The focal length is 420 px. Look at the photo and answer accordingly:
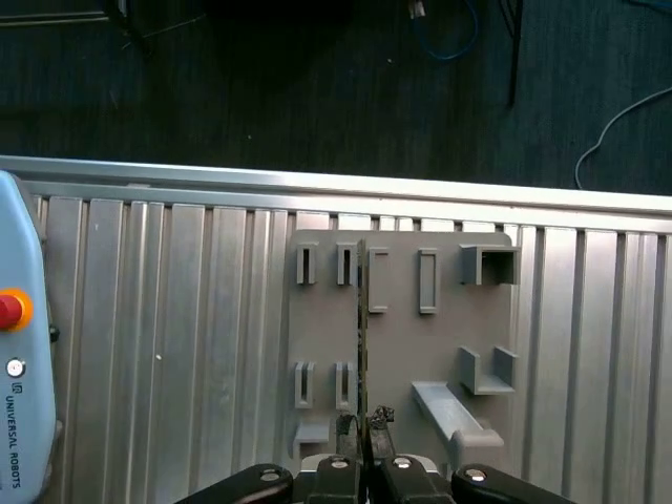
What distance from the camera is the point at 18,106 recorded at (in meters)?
1.245

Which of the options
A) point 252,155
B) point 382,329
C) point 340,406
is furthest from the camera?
point 252,155

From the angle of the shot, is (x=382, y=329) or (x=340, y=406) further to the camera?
(x=382, y=329)

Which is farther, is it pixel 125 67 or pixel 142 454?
pixel 125 67

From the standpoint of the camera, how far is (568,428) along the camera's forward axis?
0.395m

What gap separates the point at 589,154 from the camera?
4.068 ft

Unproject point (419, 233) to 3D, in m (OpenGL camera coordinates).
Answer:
(0.079, 0.023, -0.390)

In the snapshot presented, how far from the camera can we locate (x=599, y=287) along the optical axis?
396 mm

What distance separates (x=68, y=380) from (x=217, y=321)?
15.4cm

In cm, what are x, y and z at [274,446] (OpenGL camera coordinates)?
(-5.7, -18.0, -39.3)

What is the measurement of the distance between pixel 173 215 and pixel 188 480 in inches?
9.94

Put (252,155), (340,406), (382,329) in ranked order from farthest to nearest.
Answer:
(252,155) > (382,329) > (340,406)

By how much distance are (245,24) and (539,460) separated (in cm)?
131.5

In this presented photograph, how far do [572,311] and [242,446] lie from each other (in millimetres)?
341

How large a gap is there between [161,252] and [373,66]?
1049 mm

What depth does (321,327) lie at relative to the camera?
38.9 cm

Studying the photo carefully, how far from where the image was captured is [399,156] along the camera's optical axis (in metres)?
1.226

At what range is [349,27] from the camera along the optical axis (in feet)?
4.060

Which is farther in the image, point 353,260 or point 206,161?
point 206,161

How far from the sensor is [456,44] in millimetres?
1238

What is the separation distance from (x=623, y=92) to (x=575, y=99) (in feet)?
0.489

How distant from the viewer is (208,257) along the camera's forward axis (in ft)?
1.297

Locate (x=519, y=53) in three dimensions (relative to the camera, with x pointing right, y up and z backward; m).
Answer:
(0.557, 0.618, -1.243)
